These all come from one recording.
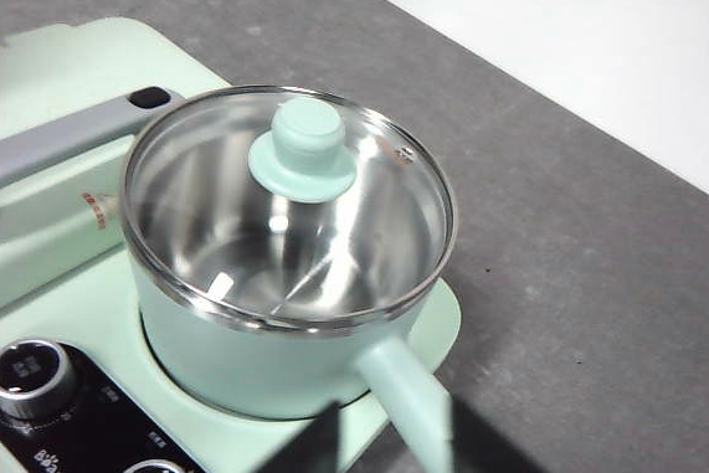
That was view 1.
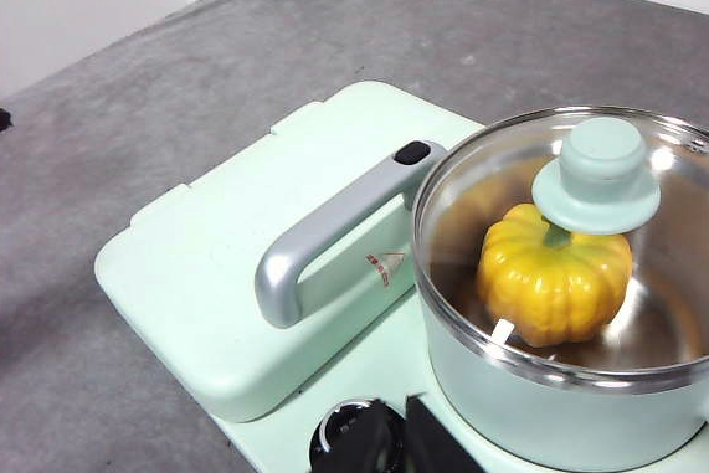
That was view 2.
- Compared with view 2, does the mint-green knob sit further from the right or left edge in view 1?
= right
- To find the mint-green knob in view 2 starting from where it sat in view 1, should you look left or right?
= right
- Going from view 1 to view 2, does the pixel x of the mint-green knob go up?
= yes
